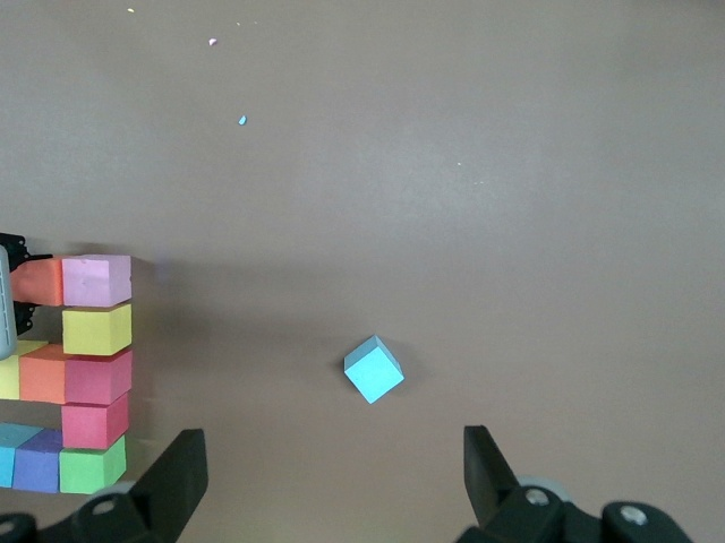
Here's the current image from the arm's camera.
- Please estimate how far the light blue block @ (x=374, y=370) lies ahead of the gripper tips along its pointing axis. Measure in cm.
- approx. 41.3 centimeters
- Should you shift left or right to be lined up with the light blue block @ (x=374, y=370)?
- right
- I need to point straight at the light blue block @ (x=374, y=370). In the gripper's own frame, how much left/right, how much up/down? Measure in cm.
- right by 2.7 centimeters; down by 11.9 centimeters
